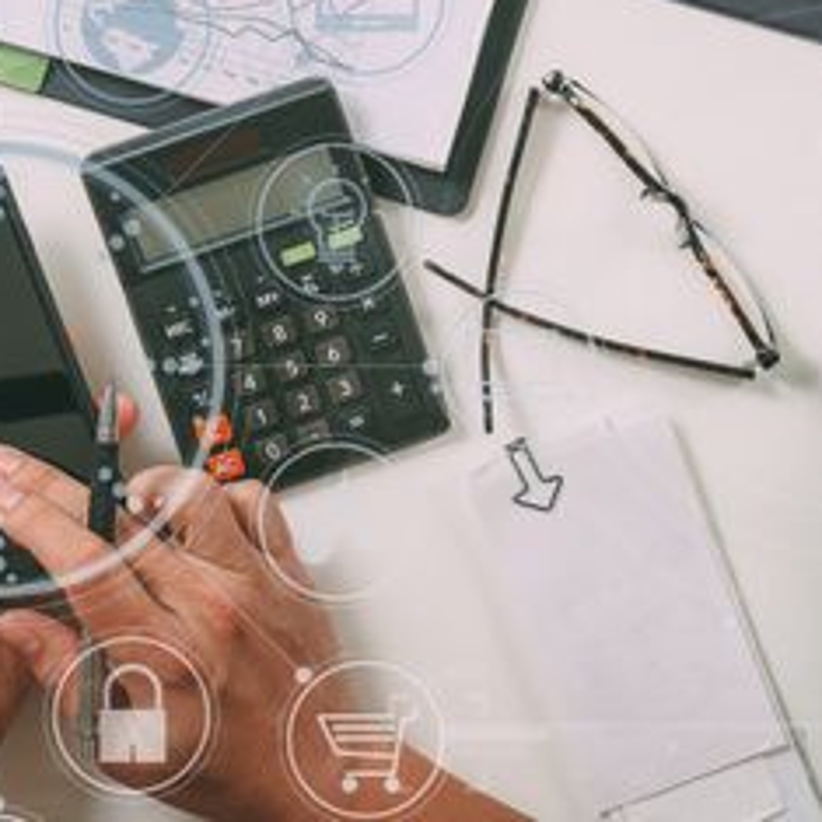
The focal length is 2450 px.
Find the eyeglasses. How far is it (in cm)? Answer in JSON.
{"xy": [652, 194], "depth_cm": 92.1}
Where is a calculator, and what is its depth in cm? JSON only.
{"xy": [267, 288], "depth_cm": 89.6}
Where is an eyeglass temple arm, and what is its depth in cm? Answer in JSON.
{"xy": [582, 334], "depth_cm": 91.7}
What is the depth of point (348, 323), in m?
0.90
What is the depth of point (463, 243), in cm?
92.0
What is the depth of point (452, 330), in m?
0.92
